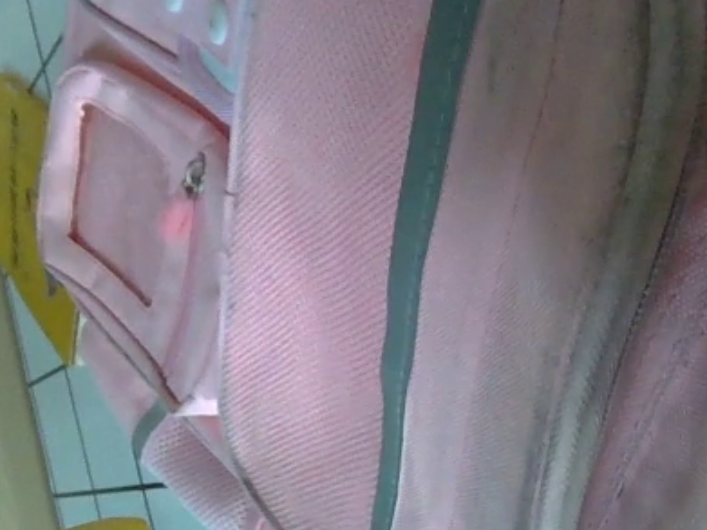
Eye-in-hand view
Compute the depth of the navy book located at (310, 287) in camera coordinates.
I don't see a navy book.

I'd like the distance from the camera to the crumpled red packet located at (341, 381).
This image doesn't seem to have a crumpled red packet in it.

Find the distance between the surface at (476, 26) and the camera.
Around 11 cm

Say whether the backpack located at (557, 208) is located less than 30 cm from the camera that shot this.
Yes

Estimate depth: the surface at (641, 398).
Around 12 cm

